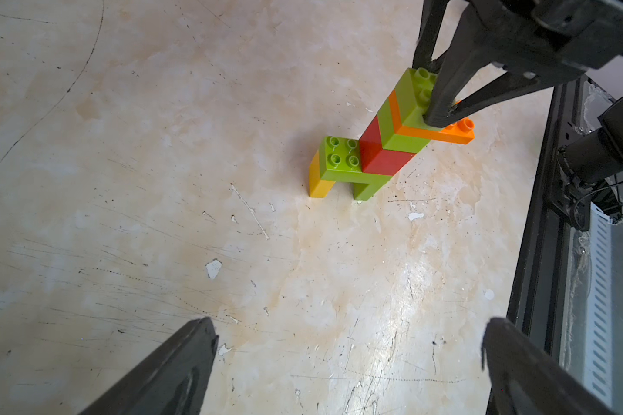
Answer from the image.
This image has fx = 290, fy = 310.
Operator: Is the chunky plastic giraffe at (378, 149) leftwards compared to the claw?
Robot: no
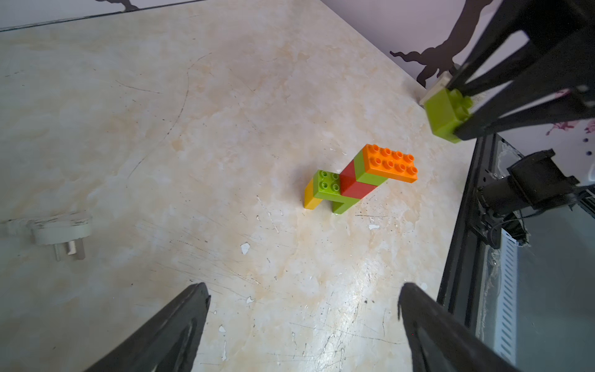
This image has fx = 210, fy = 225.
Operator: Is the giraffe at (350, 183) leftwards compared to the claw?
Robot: no
